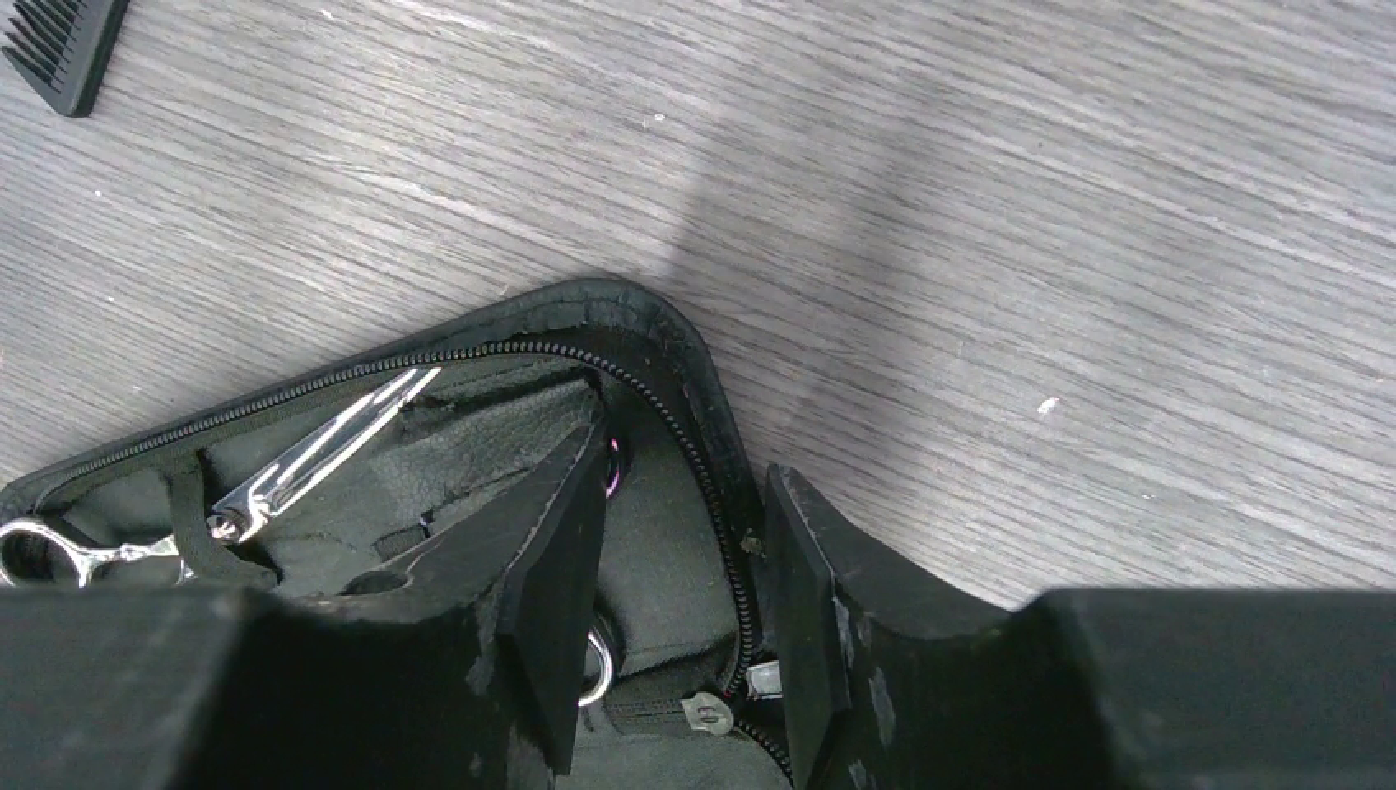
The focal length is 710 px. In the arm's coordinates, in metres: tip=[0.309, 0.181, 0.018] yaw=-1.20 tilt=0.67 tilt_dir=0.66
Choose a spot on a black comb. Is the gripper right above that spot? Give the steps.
Black comb: at (60, 37)
Where the gripper would land: (687, 477)
Error right in the picture ≈ -0.145 m
Error up in the picture ≈ 0.092 m
Picture right, in the arm's axes = (cos(yaw), sin(yaw)) = (cos(-1.20), sin(-1.20)) = (0.362, -0.932)
Picture up, in the arm's axes = (-sin(yaw), cos(yaw)) = (0.932, 0.362)
Move = error right × picture right + error up × picture up = -0.145 × (0.362, -0.932) + 0.092 × (0.932, 0.362) = (0.033, 0.168) m
New position = tip + move = (0.309, 0.181) + (0.033, 0.168) = (0.342, 0.349) m
Distance to move = √(0.033² + 0.168²) = 0.171 m
Lined up (within 0.02 m)? 0.171 ≥ 0.02, so no
